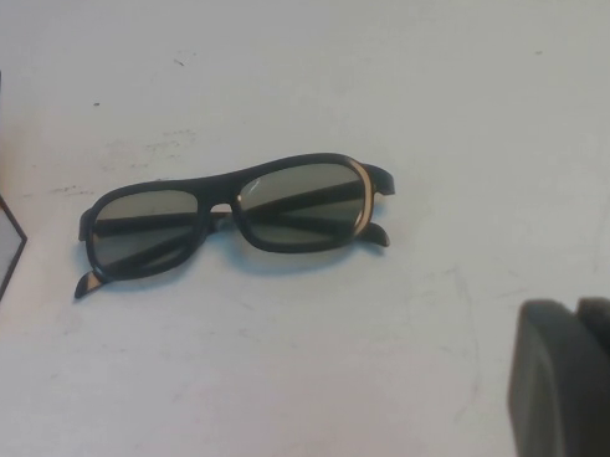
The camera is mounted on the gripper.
**Question:** Estimate depth: the spot at pixel 493,232. (in cm) Roughly is fine.
**Answer:** 32 centimeters

**Question:** For this image, is the camera closer to the spot at pixel 570,396 or not, when compared with the spot at pixel 29,435? Reply YES or NO.
**Answer:** YES

**Question:** Of the spot at pixel 378,225 and the spot at pixel 336,434, which sits deeper in the scene?
**Answer:** the spot at pixel 378,225

**Question:** Please compare the spot at pixel 435,396 and the spot at pixel 227,162 and say which is nearer to the camera.
**Answer:** the spot at pixel 435,396

**Question:** how far is the spot at pixel 378,225 from the spot at pixel 29,435 in real life
(in cm) Roughly is fine.
**Answer:** 17 centimeters

**Question:** Work out how far the spot at pixel 227,162 is from the spot at pixel 570,396. (in cm) Roughly is fine.
**Answer:** 33 centimeters

**Question:** What is the direct line distance between the spot at pixel 435,396 and the spot at pixel 336,434, in cm? Roughly is fine.
**Answer:** 4 centimeters

